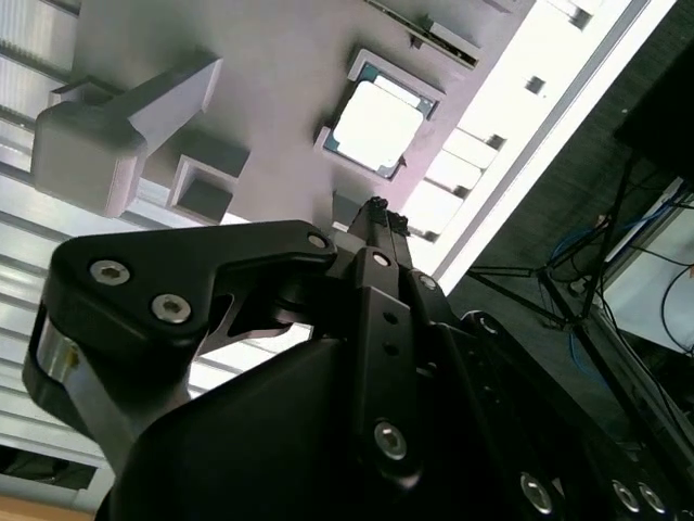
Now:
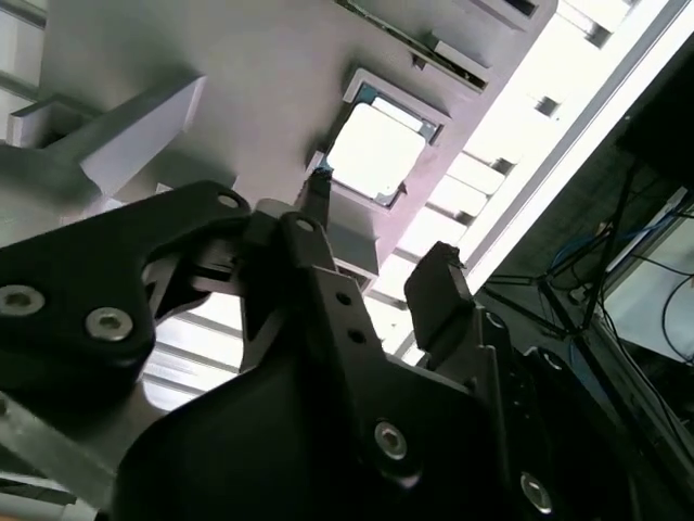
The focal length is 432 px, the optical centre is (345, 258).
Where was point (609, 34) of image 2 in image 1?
[590, 16]
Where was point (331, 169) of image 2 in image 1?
[337, 143]
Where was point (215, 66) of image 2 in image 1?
[231, 49]
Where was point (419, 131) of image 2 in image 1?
[417, 107]
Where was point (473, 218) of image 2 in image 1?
[468, 191]
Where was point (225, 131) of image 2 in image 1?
[239, 110]
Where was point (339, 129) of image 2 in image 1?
[344, 106]
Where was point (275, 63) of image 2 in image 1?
[286, 46]
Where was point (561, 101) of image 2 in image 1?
[547, 79]
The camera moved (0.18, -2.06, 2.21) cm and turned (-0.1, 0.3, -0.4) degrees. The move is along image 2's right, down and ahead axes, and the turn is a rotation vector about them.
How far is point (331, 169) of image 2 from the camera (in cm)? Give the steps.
In image 1: (337, 143)
Lens distortion: small
Corrected for the turn = (337, 143) rotated by (0.1, -0.3, 0.4) degrees = (336, 142)
Parallax in y = 142 - 169 = -27 px
Pixels from centre = 142 - 258 = -116 px
Depth = (focal length * move down - pixels from centre * move ahead) / parallax = (432 * (-2.06) - (-116) * 2.21) / (-27) = (-889.92 - (-256.36)) / (-27) = -633.56 / (-27) = 23.5 cm
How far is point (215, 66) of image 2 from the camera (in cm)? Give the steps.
In image 1: (231, 49)
Lens distortion: small
Corrected for the turn = (231, 49) rotated by (0.1, -0.3, 0.4) degrees = (230, 47)
Parallax in y = 47 - 66 = -19 px
Pixels from centre = 47 - 258 = -211 px
Depth = (focal length * move down - pixels from centre * move ahead) / parallax = (432 * (-2.06) - (-211) * 2.21) / (-19) = (-889.92 - (-466.31)) / (-19) = -423.61 / (-19) = 22.3 cm
